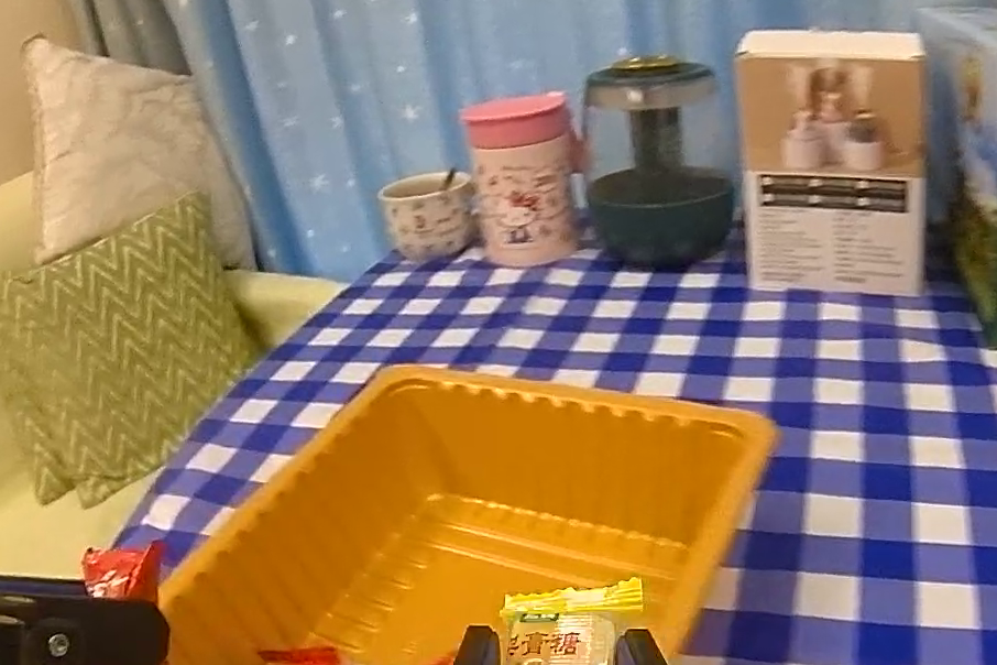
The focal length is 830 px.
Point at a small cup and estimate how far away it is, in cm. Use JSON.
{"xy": [427, 214], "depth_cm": 72.8}
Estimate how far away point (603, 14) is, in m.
0.855
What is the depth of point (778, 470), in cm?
43.3
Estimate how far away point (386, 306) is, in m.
0.686
